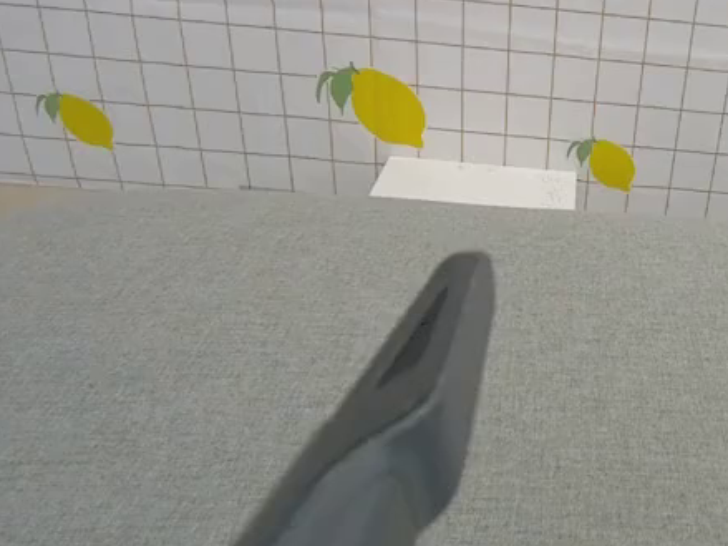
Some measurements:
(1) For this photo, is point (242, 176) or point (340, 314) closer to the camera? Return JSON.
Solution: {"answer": "point (340, 314)"}
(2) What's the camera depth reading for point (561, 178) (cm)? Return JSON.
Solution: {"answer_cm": 85.5}
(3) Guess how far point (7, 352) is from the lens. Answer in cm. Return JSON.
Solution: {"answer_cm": 35.1}
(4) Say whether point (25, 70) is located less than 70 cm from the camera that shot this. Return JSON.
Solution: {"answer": false}
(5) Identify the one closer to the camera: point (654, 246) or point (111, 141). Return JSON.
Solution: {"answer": "point (654, 246)"}
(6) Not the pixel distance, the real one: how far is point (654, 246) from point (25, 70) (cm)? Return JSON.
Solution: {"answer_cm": 77.4}
